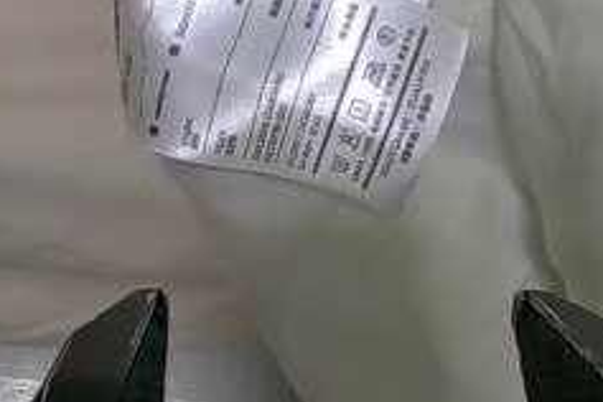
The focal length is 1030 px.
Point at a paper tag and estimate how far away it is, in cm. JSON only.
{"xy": [265, 64], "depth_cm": 23.1}
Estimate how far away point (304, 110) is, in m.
0.237
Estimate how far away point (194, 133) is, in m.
0.238
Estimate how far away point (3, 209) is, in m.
0.338
